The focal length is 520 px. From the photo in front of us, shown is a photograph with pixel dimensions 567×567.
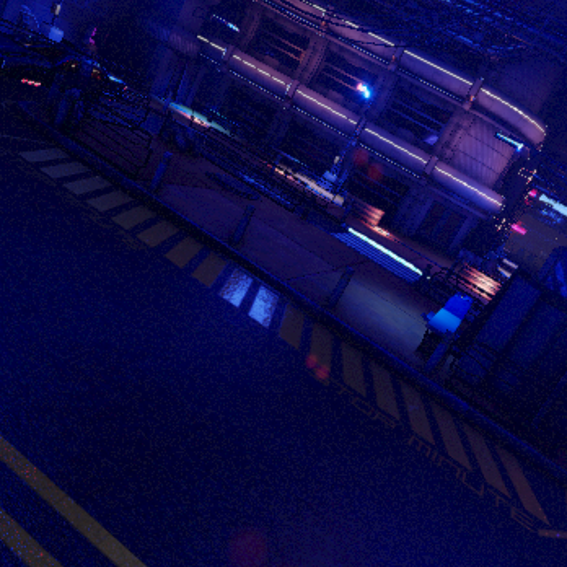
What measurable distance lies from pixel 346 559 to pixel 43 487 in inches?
122

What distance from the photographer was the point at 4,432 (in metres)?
5.21

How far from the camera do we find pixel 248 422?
23.1 ft

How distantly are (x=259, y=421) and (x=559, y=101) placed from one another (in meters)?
35.0

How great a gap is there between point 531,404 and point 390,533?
21.8 ft

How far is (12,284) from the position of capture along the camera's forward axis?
7.50 meters

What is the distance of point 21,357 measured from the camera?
626 cm

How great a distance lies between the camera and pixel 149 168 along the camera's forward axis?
15.8 meters

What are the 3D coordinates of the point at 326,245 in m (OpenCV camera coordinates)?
(1.58, -1.32, 17.90)

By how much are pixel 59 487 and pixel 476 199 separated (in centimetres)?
2816

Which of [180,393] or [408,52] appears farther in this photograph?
[408,52]

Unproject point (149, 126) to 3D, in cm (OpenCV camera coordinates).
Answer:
(-560, -673, 2305)

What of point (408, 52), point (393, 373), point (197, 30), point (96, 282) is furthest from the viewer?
point (197, 30)

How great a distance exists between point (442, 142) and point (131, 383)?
26.5 m

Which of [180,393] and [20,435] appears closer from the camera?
[20,435]

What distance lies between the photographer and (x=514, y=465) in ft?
31.3

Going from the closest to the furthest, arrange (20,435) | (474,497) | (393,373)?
(20,435)
(474,497)
(393,373)

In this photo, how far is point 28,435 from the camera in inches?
208

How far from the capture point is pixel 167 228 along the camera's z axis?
12.4m

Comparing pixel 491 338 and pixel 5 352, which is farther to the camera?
pixel 491 338

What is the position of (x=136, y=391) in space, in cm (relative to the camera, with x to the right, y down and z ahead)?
(-175, 132, 659)

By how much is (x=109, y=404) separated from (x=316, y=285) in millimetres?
7672

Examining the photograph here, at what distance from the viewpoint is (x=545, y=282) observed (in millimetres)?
11428
